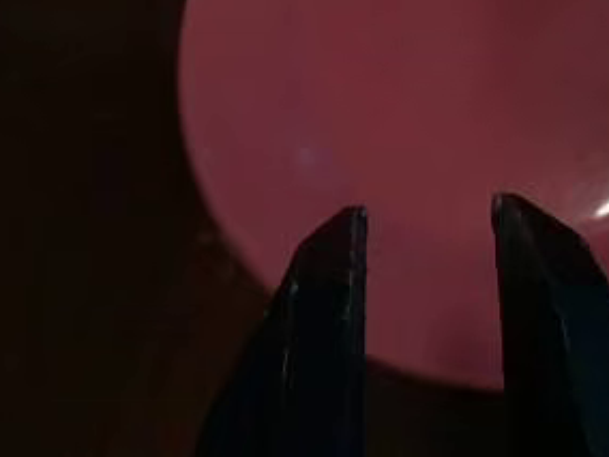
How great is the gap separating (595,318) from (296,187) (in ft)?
0.55

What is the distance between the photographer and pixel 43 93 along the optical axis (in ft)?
1.01

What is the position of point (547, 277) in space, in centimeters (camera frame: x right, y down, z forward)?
(2.3, 0.5, 8.5)

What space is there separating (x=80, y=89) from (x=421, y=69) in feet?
0.39

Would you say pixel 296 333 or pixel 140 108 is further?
pixel 140 108

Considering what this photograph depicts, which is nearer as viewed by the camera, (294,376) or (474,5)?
(294,376)

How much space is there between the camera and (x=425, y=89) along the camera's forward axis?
0.26 metres

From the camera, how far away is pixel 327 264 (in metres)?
0.09

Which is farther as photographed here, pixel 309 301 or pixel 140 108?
pixel 140 108

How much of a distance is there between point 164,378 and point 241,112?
79 mm

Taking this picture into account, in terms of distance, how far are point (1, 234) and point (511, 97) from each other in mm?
168

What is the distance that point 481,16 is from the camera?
0.26 metres

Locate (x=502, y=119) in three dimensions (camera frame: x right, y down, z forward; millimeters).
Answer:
(56, -31, 246)

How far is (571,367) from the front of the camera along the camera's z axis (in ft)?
0.25

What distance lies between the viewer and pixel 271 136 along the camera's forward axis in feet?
0.83

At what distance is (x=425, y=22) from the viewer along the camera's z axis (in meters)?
0.26

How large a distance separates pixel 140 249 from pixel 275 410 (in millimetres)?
205

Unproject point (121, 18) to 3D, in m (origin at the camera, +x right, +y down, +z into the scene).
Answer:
(-0.065, -0.075, 0.309)

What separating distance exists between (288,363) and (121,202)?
0.693ft

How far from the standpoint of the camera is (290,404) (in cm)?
7.5

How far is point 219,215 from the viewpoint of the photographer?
235mm
